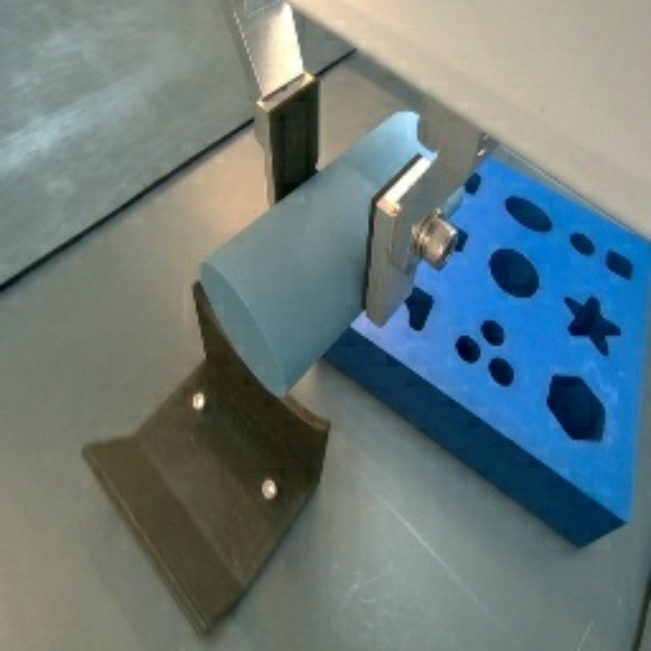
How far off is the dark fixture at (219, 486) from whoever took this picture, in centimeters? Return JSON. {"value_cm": 28.0}
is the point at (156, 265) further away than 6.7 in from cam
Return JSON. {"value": true}
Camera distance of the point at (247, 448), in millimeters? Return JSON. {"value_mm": 294}
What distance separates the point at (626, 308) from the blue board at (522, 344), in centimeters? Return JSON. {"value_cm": 10.8}
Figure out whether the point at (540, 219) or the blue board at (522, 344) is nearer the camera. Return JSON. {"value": "blue board at (522, 344)"}
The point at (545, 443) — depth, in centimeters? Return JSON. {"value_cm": 26.8}
